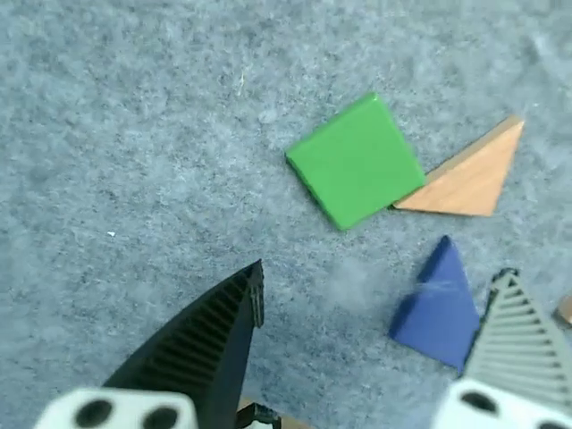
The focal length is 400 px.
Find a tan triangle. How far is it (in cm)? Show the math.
Pixel: (466, 177)
Edge pixels: (453, 156), (492, 213)
Size in the image = sqrt((492 - 453)**2 + (213 - 156)**2) = 69 px
Physical size ~ 2.4 cm
Depth = focal length * physical size / size in the image = 400 * 2.4 / 69 = 13.9 cm
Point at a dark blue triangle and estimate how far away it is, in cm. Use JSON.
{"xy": [437, 307], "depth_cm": 15.8}
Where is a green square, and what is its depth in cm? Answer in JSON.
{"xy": [357, 161], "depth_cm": 13.2}
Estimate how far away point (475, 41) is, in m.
0.13
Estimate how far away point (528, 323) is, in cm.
9.4
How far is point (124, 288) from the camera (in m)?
0.17
